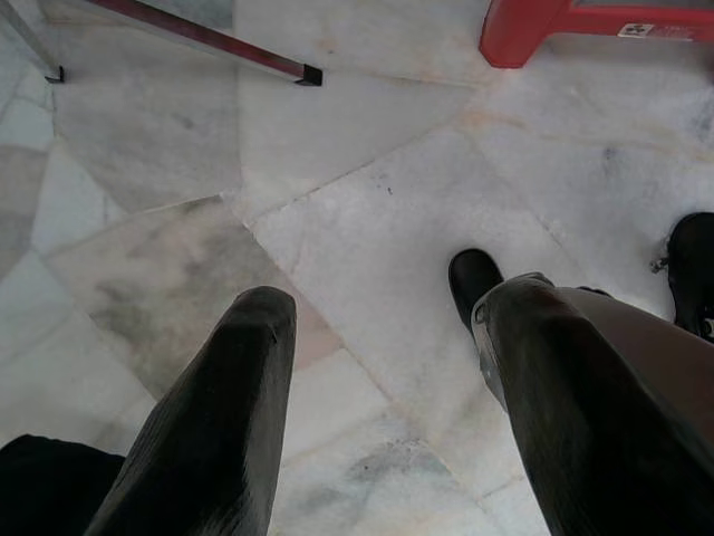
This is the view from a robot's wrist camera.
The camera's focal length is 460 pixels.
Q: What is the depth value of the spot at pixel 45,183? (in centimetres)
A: Estimated at 70.1 centimetres.
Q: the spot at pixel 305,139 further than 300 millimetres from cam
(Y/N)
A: Y
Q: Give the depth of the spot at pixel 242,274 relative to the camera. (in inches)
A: Depth: 26.1 inches.
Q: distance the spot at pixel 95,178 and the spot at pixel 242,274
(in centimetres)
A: They're about 27.7 centimetres apart.
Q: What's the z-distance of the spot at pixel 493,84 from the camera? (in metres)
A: It's 0.596 metres away.
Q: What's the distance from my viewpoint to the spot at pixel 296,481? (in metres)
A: 0.683 metres from the camera.
